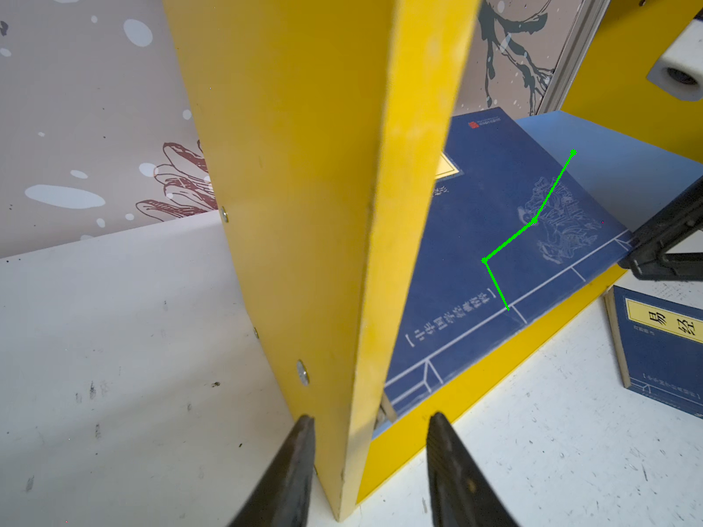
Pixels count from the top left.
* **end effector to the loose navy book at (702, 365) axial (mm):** 165
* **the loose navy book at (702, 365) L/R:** right
